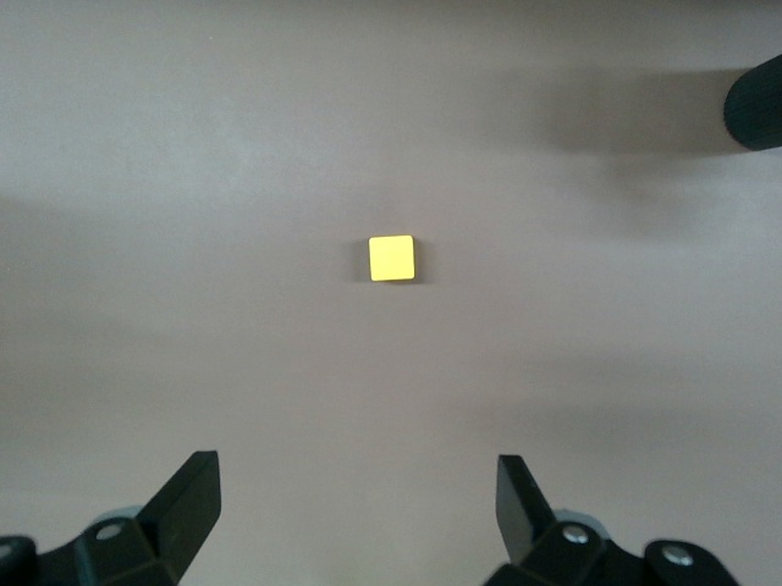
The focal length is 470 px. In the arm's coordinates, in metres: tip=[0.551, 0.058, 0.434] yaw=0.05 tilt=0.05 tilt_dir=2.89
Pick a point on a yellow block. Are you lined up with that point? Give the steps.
Yellow block: at (392, 259)
Going straight down, the gripper lands at: (398, 306)
Gap right in the image ≈ -0.006 m
Gap up in the image ≈ 0.061 m
Image right, in the arm's axes = (cos(yaw), sin(yaw)) = (cos(0.05), sin(0.05)) = (0.999, 0.050)
Image up, in the arm's axes = (-sin(yaw), cos(yaw)) = (-0.050, 0.999)
Move = gap right * image right + gap up * image up = -0.006 * (0.999, 0.050) + 0.061 * (-0.050, 0.999) = (-0.009, 0.061) m
Target = tip + move = (0.551, 0.058) + (-0.009, 0.061) = (0.542, 0.119) m
Length of the move = sqrt((-0.009)^2 + 0.061^2) = 0.062 m
Lined up (within 0.02 m)? 0.062 >= 0.02, so no
